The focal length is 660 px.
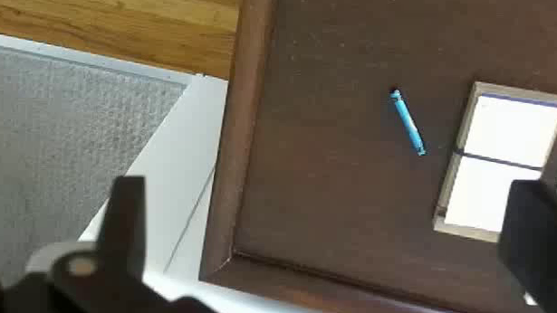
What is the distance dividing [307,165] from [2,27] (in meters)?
1.02

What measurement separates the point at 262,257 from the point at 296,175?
0.12 metres

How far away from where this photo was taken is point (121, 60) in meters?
1.43

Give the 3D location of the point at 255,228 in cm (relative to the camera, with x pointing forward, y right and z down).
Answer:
(76.4, -2.7, 8.2)

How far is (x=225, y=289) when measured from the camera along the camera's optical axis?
80.8cm

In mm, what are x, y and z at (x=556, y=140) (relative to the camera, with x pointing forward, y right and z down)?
(671, 261, -16)

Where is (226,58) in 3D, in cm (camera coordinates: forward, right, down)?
(137.9, -10.9, -20.6)

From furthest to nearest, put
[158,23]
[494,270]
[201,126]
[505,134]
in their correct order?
1. [158,23]
2. [201,126]
3. [494,270]
4. [505,134]

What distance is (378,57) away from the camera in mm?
659

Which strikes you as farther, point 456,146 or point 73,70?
point 73,70

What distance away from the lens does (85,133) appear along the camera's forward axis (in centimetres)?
152.3

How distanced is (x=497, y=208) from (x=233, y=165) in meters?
0.27

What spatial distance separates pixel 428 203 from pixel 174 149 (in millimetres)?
505

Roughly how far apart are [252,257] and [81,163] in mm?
902

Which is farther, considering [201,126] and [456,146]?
[201,126]

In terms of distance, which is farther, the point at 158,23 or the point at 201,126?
the point at 158,23

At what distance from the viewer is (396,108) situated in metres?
0.68

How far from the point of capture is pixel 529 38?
63.3cm

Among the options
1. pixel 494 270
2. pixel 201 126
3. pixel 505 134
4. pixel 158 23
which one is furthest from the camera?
pixel 158 23

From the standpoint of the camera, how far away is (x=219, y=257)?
75.6cm

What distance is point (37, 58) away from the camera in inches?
57.45

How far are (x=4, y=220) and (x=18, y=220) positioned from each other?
0.04 metres

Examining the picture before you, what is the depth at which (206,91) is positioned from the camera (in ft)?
4.27
